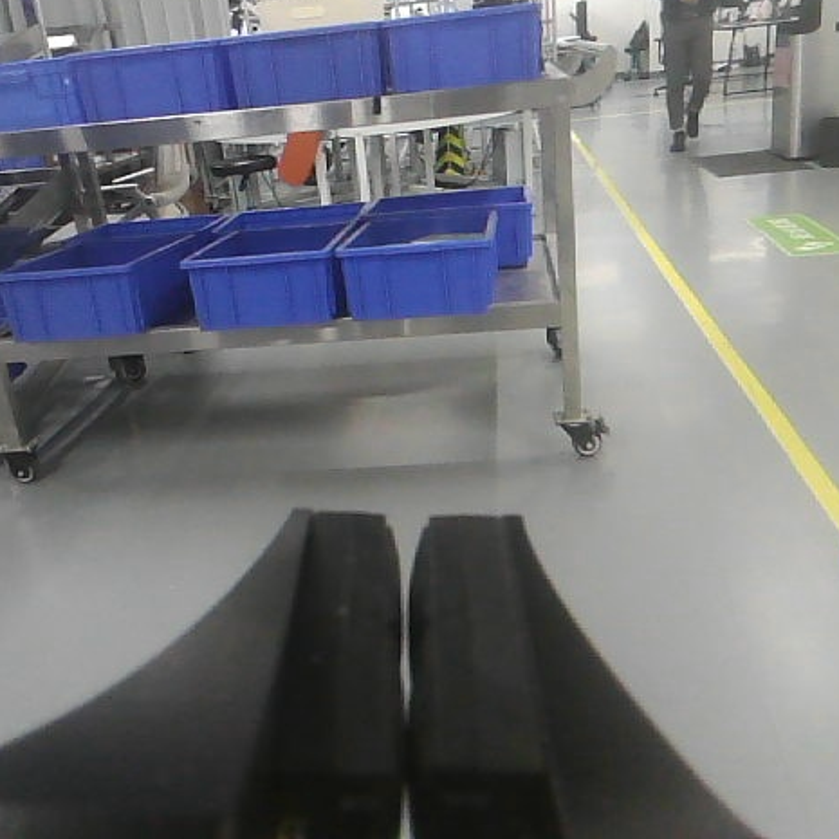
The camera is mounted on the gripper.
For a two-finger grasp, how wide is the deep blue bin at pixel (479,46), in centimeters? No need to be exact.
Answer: 16 centimeters.
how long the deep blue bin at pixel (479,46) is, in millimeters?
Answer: 328 millimeters.
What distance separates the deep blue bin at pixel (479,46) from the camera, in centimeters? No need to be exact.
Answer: 193 centimeters.
